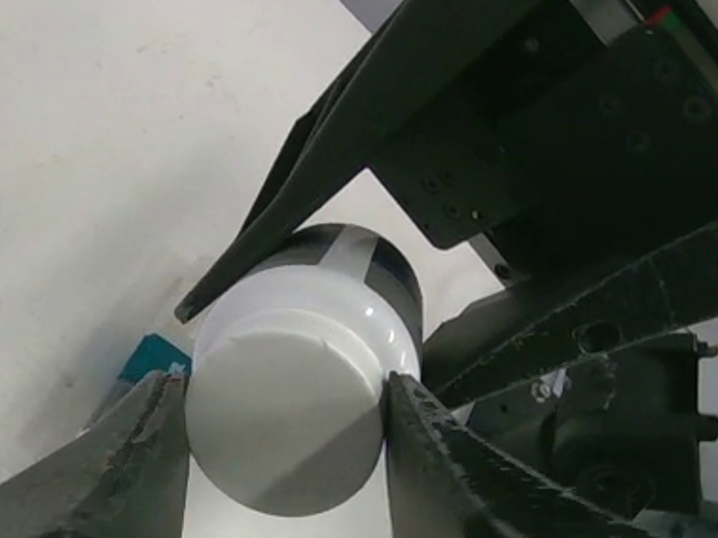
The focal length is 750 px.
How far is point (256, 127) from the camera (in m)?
0.482
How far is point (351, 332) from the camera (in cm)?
13.9
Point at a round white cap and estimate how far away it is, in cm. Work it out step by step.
Position in the image: (285, 377)
Endpoints: (242, 503), (341, 276)
Span in pixels = √((341 − 242)² + (503 − 276)²) = 248 px
Real span ≈ 4.9 cm
Distance from the camera = focal length × real span / span in pixels = 750 × 4.9 / 248 = 14.8 cm
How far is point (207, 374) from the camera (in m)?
0.138
